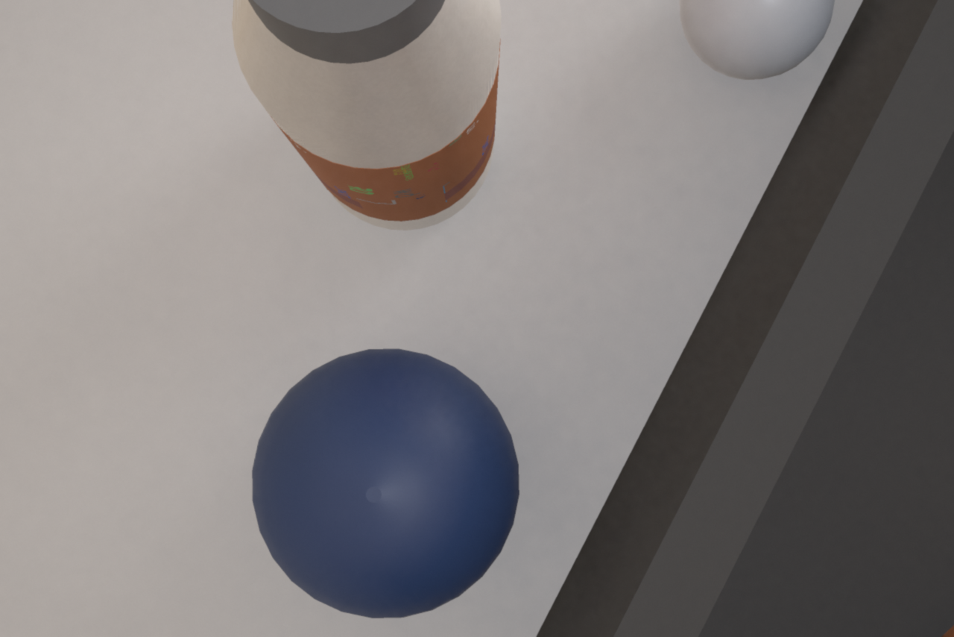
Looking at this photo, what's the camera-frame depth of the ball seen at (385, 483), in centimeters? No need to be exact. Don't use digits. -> twenty centimetres
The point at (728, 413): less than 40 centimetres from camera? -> yes
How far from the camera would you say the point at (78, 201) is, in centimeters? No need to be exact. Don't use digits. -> twenty-six centimetres
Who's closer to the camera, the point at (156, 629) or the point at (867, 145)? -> the point at (867, 145)
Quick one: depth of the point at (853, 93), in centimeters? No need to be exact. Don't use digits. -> twenty-two centimetres
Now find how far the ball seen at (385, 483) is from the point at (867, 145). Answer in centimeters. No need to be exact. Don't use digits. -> eleven centimetres
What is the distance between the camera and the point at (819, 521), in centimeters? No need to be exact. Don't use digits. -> twenty-five centimetres
